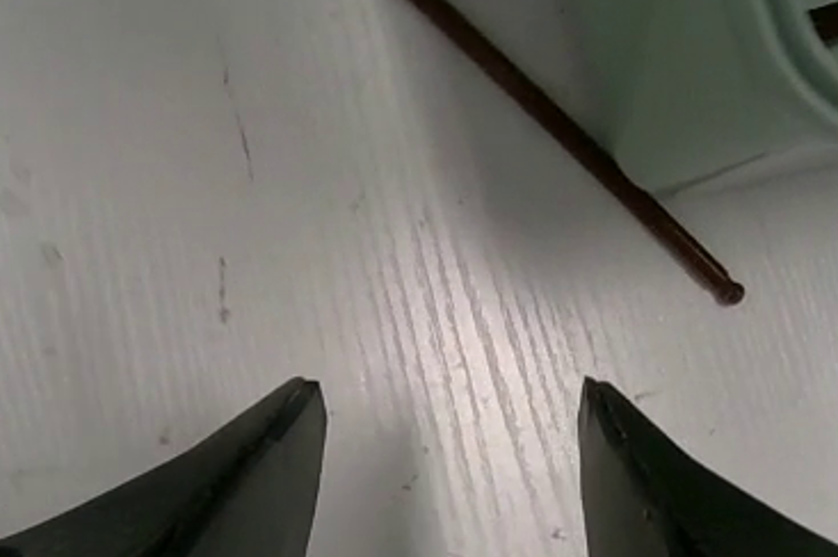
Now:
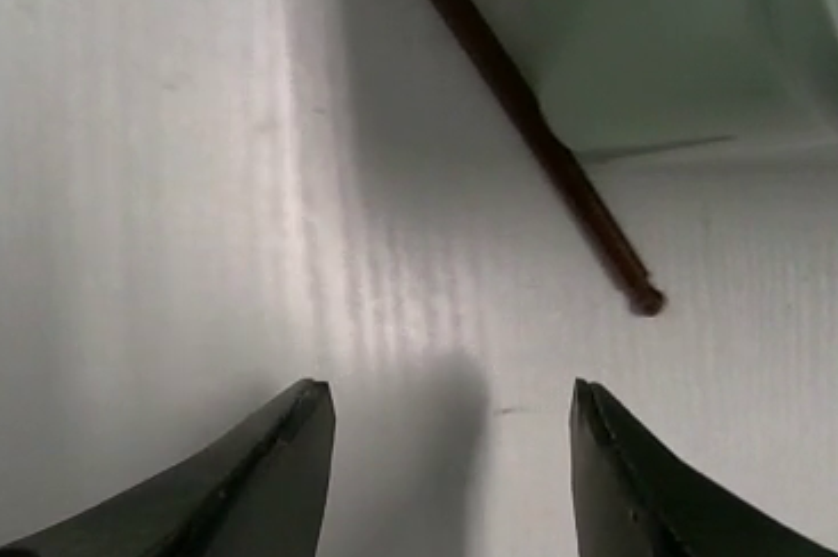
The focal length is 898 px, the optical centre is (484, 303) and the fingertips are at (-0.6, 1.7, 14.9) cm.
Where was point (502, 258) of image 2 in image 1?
[614, 282]
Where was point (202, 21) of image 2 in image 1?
[367, 156]
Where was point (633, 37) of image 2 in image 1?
[676, 105]
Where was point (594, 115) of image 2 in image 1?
[660, 161]
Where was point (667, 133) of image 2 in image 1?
[715, 164]
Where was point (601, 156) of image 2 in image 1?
[671, 191]
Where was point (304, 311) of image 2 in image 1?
[478, 348]
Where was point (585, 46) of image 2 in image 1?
[643, 116]
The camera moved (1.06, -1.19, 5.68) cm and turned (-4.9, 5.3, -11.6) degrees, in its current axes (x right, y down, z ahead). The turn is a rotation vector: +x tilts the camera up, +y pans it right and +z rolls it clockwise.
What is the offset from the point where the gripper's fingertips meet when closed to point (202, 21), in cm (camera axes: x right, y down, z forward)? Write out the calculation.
Same point in image 1: (367, 156)
Lens distortion: small
Corrected for the turn = (367, 156) rotated by (4.9, -5.3, 11.6) degrees = (320, 43)
Shift in x = 320 − 202 = 118 px
Pixels from centre = 320 − 484 = -164 px
Depth = (focal length × move right − pixels from centre × move ahead) / shift = (898 × 1.06 − (-164) × 5.68) / 118 = (951.88 − (-931.52)) / 118 = 1883.4 / 118 = 16.0 cm
Right of the camera = (x − centre x) × depth / focal length = (202 − 484) × 16.0 / 898 = -5.0 cm
Down from the camera = (y − centre y) × depth / focal length = (21 − 303) × 16.0 / 898 = -5.0 cm
From the fingertips = (right, down, depth) − fingertips = (-5.0, -5.0, 16.0) − (-0.6, 1.7, 14.9) = (-4.4, -6.7, 1.1) cm
Is that point where the fingertips would close? no
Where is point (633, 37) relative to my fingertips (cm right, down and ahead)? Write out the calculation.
Same point in image 1: (676, 105)
Lens distortion: small
Corrected for the turn = (676, 105) rotated by (4.9, -5.3, 11.6) degrees = (638, 62)
Shift in y = 62 − 37 = 25 px
Pixels from centre = 62 − 303 = -241 px
Depth = (focal length × move down − pixels from centre × move ahead) / shift = (898 × (-1.19) − (-241) × 5.68) / 25 = (-1068.62 − (-1368.88)) / 25 = 300.26 / 25 = 12.0 cm
Right of the camera = (x − centre x) × depth / focal length = (633 − 484) × 12.0 / 898 = 2.0 cm
Down from the camera = (y − centre y) × depth / focal length = (37 − 303) × 12.0 / 898 = -3.6 cm
From the fingertips = (right, down, depth) − fingertips = (2.0, -3.6, 12.0) − (-0.6, 1.7, 14.9) = (2.6, -5.3, -2.9) cm
Is that point where the fingertips would close? no
